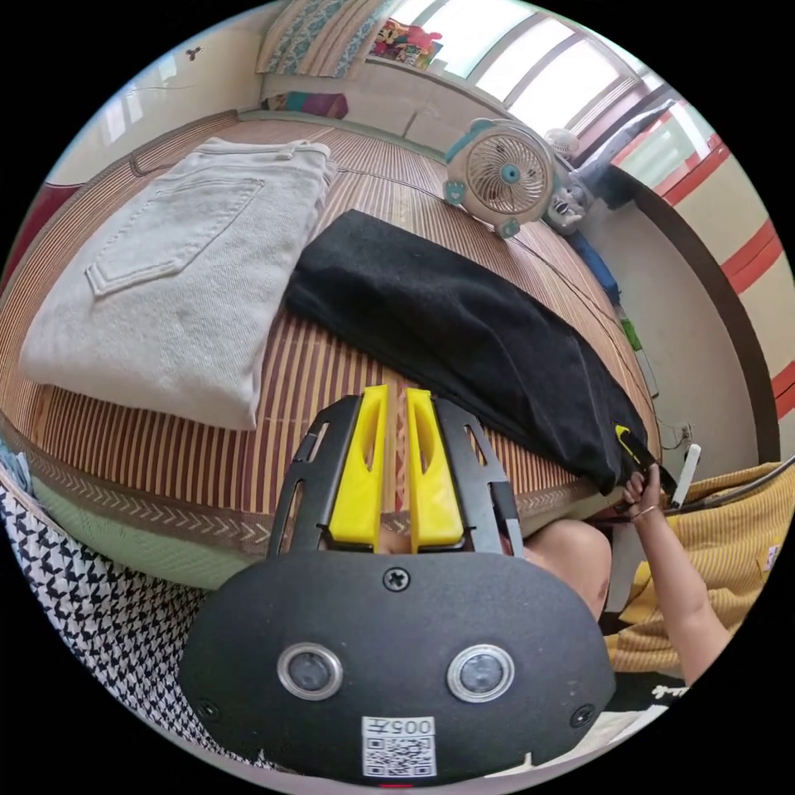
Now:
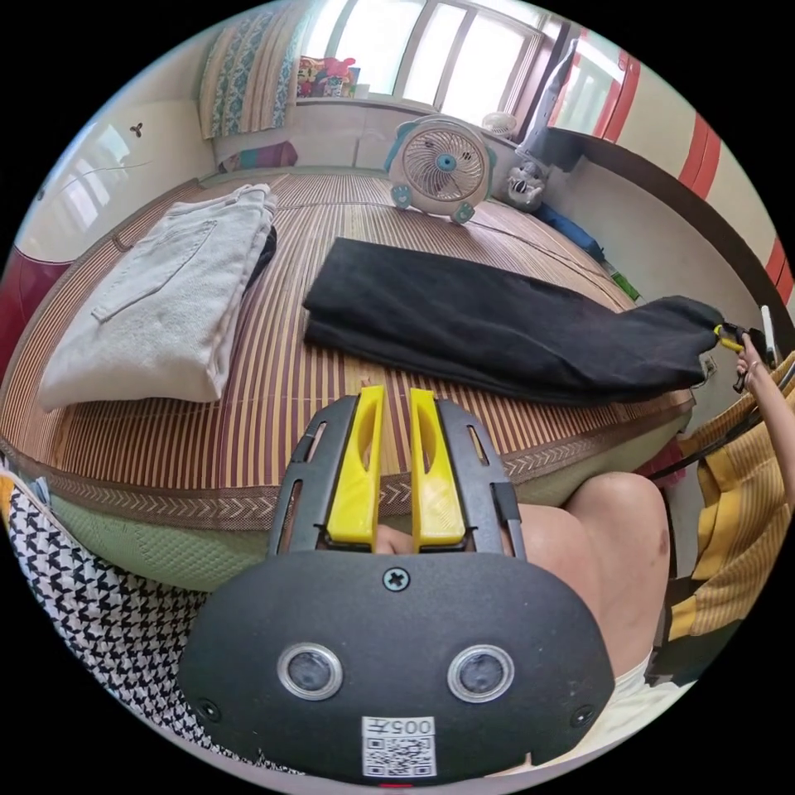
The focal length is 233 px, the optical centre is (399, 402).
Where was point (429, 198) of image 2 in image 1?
[480, 202]
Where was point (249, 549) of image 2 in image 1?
hidden
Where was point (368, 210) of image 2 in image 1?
[417, 197]
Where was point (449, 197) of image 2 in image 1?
[500, 208]
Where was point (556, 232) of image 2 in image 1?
[583, 265]
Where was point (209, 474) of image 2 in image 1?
[230, 494]
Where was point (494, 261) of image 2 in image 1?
[527, 291]
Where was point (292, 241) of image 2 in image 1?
[335, 215]
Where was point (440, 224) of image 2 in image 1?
[483, 232]
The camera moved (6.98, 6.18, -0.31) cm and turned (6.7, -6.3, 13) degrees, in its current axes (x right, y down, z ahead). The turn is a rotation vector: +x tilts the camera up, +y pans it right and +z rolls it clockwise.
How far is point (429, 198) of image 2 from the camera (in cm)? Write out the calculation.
In image 1: (480, 202)
Lens distortion: too large to triangulate
Depth by eye ≈ 52.2 cm
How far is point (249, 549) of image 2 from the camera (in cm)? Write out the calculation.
In image 1: hidden, so can't triangulate
Depth by eye ≈ 15.2 cm
